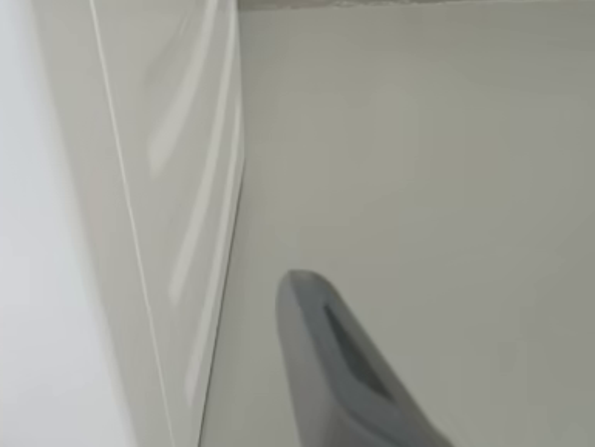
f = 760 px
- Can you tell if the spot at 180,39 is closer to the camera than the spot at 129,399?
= no
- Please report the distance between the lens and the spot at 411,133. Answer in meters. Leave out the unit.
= 0.727
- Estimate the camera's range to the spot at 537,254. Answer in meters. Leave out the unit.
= 0.631
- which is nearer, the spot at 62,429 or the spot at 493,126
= spot at 62,429
